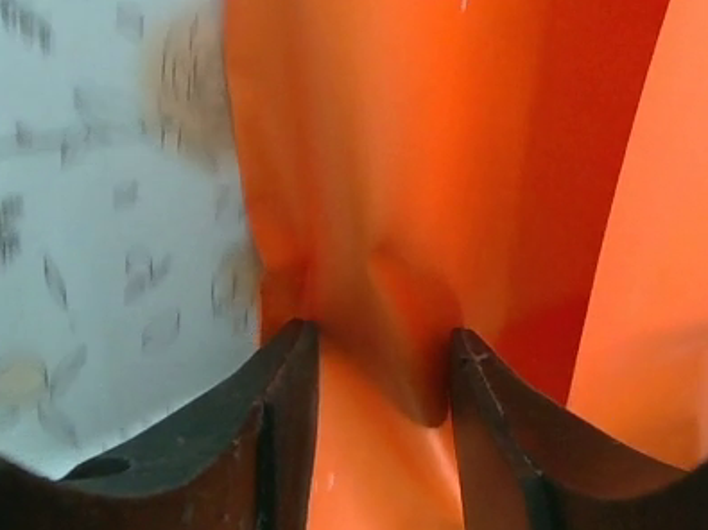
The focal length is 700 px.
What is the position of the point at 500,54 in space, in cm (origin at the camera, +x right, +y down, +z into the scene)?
(3.1, -4.5, 14.7)

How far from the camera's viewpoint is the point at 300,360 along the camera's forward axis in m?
0.127

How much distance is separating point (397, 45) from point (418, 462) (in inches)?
3.62

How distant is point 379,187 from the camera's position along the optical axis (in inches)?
5.26

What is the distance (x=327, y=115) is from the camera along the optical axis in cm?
13.0

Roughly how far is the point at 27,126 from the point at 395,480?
108mm

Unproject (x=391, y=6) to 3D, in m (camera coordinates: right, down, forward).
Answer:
(0.007, -0.047, 0.127)

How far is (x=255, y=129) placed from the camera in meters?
0.134

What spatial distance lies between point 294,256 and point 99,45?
5.3 cm

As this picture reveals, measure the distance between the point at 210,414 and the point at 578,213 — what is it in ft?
0.355

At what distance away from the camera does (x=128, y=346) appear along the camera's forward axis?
5.26 inches

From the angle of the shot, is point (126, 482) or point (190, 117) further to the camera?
point (190, 117)

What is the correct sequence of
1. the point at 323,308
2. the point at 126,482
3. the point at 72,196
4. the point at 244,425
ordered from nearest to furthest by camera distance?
1. the point at 126,482
2. the point at 244,425
3. the point at 72,196
4. the point at 323,308

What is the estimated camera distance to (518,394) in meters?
0.101

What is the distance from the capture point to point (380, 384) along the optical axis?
15.2cm

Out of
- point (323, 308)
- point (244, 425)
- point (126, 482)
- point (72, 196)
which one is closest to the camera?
point (126, 482)

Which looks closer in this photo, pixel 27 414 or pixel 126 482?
pixel 126 482

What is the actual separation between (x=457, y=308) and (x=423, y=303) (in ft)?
0.038

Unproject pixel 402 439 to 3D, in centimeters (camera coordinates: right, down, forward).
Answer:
(1.1, 3.9, 15.8)

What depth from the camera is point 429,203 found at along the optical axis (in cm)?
14.2

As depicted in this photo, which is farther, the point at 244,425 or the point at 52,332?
the point at 52,332

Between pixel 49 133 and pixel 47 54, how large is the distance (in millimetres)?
13

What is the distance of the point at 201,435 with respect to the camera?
3.48 inches
